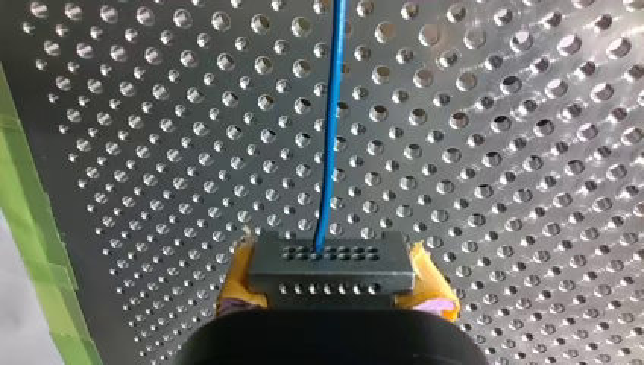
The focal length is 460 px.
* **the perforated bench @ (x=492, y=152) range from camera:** 0.238 m.
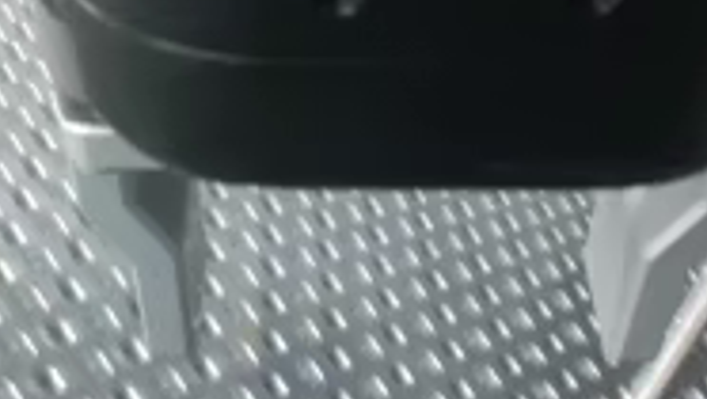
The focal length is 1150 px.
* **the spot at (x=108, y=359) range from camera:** 0.303 m.
